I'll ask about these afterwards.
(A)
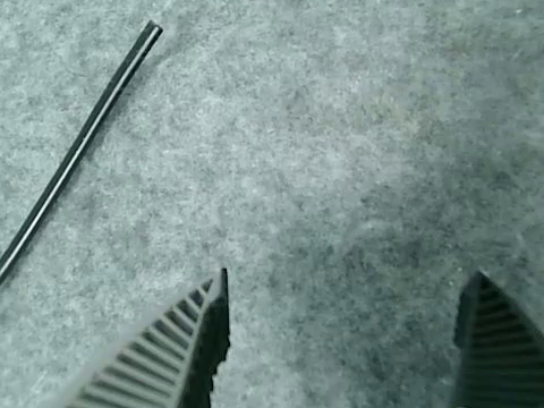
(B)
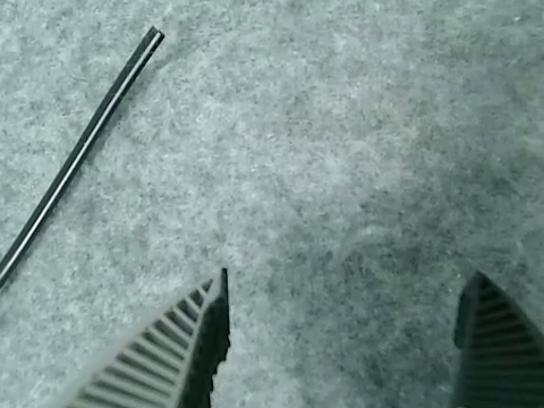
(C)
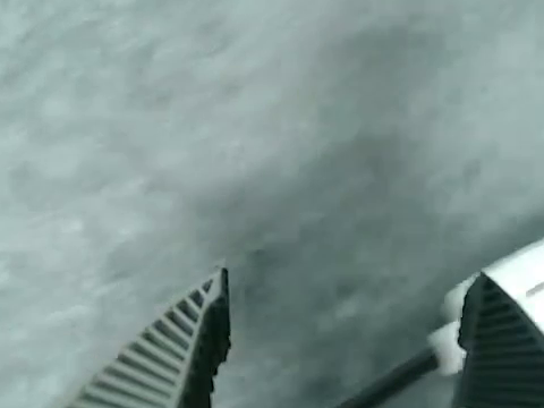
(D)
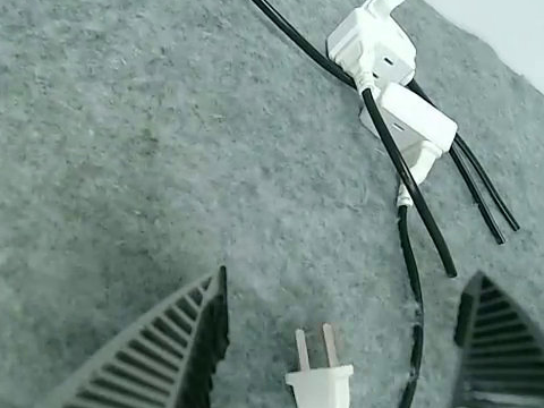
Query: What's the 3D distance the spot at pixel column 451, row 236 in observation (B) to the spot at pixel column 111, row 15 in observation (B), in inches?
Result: 5.9 inches.
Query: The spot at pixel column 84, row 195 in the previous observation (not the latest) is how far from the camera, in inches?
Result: 6.1 inches.
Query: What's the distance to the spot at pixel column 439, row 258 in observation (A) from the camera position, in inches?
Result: 6.1 inches.
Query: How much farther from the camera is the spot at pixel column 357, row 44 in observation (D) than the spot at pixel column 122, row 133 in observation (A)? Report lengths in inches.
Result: 2.7 inches.
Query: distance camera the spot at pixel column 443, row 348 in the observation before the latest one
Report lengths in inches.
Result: 5.3 inches.
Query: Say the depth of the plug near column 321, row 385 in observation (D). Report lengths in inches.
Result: 6.6 inches.
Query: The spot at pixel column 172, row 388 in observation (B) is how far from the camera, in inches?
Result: 3.5 inches.
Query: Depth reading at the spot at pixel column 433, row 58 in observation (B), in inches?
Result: 6.7 inches.
